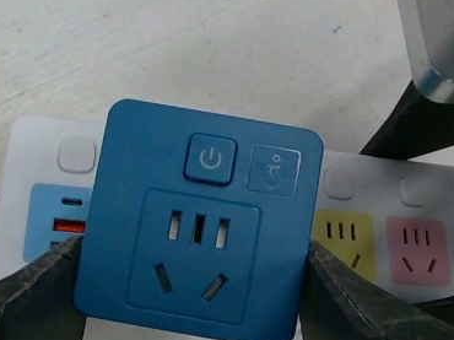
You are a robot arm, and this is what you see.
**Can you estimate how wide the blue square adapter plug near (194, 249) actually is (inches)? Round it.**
approx. 2in

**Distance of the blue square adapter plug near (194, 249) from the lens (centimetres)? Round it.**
approx. 13cm

